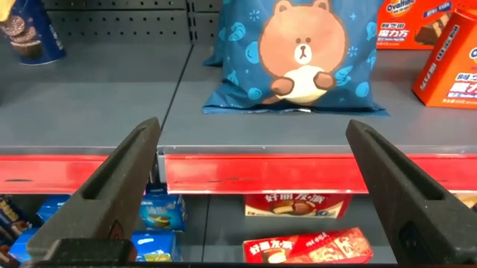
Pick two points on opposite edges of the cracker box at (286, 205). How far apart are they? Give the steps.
Physical span ≈ 25.8 cm
Edges: (245, 205), (348, 205)
Span in the image = 348 − 245 = 103 px
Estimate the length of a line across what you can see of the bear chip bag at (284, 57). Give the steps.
Physical span ≈ 15.8 cm
Edges: (224, 57), (376, 57)
Span in the image = 376 − 224 = 152 px
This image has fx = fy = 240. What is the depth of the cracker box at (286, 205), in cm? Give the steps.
Distance = focal length × physical span / span in the image = 240 × 25.8 / 103 = 60.1 cm
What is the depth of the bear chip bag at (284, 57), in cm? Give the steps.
Distance = focal length × physical span / span in the image = 240 × 15.8 / 152 = 24.9 cm
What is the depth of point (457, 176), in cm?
24.1
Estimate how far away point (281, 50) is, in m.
0.238
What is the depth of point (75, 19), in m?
0.474
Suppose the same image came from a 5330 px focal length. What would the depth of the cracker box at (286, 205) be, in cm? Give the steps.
Distance = focal length × physical span / span in the image = 5330 × 25.8 / 103 = 1335.1 cm
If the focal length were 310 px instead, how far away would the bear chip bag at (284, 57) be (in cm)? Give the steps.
Distance = focal length × physical span / span in the image = 310 × 15.8 / 152 = 32.2 cm
